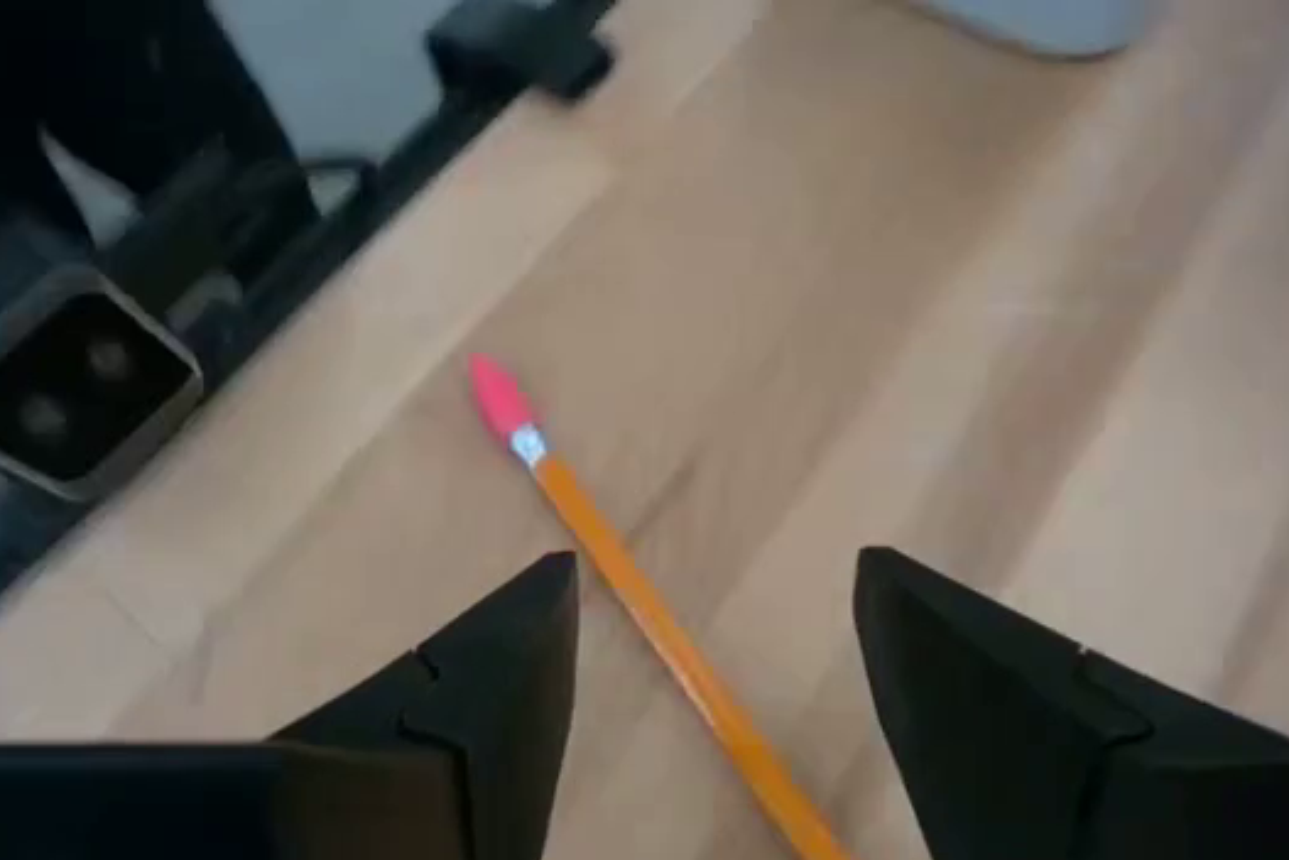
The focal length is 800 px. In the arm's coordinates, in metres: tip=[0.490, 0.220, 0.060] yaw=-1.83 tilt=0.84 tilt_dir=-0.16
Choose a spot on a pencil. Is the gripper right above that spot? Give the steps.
Pencil: at (648, 601)
Going straight down, the gripper lands at: (719, 667)
Error right in the image: about -0.015 m
Error up in the image: about 0.014 m
Image right, in the arm's axes = (cos(yaw), sin(yaw)) = (cos(-1.83), sin(-1.83)) = (-0.256, -0.967)
Image up, in the arm's axes = (-sin(yaw), cos(yaw)) = (0.967, -0.256)
Move = error right * image right + error up * image up = -0.015 * (-0.256, -0.967) + 0.014 * (0.967, -0.256) = (0.017, 0.011) m
New position = tip + move = (0.490, 0.220) + (0.017, 0.011) = (0.507, 0.231) m
Length of the move = sqrt(0.017^2 + 0.011^2) = 0.02025 m
Lined up (within 0.02 m)? 0.02025 >= 0.02, so no
